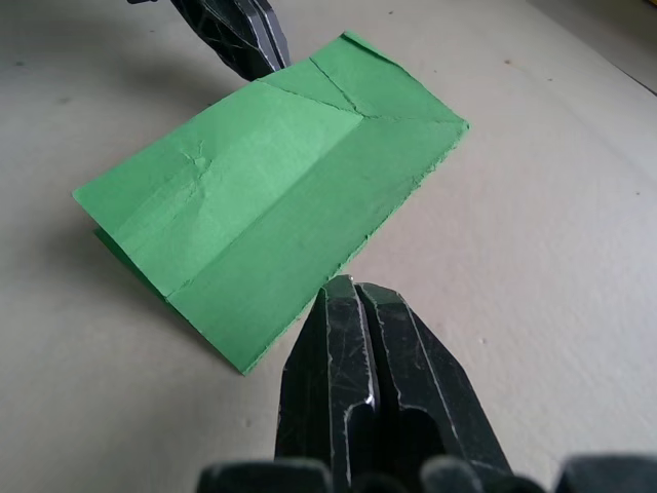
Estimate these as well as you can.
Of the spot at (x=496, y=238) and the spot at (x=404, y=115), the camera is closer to the spot at (x=496, y=238).
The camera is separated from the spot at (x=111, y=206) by 11.5cm.
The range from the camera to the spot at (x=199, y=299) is 12.3cm.
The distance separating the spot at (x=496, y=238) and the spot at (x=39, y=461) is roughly 14.9cm.
